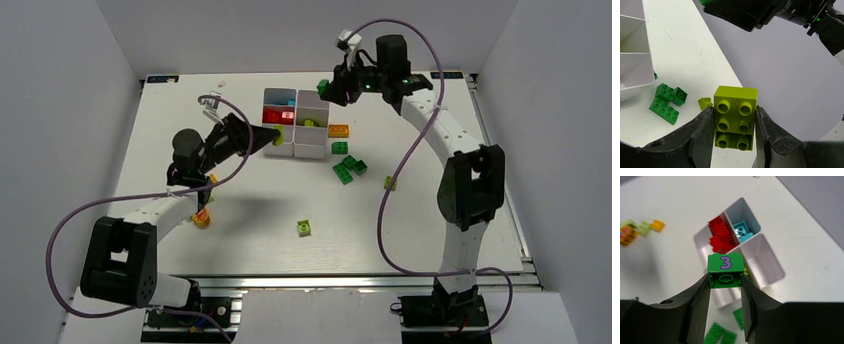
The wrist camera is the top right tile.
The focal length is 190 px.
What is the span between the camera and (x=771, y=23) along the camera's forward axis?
29.95 inches

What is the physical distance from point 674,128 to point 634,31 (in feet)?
0.68

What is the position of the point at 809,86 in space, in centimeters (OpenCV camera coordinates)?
(32.7, 0.9, 76.4)

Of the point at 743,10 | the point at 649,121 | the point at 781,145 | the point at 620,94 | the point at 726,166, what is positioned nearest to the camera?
the point at 781,145

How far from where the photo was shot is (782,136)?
0.271 feet

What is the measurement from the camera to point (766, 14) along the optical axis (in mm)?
274

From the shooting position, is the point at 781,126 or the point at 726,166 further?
the point at 781,126

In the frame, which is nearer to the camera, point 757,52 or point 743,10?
point 743,10

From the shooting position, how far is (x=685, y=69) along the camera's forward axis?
0.54m

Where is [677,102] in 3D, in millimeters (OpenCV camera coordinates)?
(-125, 43, 436)

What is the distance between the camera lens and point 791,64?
2.529ft

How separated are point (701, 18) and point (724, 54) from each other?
0.18m

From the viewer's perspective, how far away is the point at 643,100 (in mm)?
379

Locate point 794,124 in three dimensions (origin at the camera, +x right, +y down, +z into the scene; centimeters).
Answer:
(28.5, 18.7, 82.7)

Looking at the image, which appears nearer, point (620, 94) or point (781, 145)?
point (781, 145)

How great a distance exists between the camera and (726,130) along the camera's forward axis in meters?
0.14

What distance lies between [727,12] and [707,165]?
208 millimetres

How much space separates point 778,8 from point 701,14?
25.63 inches

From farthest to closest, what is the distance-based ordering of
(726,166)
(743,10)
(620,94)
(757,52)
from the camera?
(757,52), (726,166), (620,94), (743,10)

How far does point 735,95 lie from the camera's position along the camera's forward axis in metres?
0.14

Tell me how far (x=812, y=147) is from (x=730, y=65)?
76.9 cm

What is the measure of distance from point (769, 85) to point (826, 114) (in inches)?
10.68

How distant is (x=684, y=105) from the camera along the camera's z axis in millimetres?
468
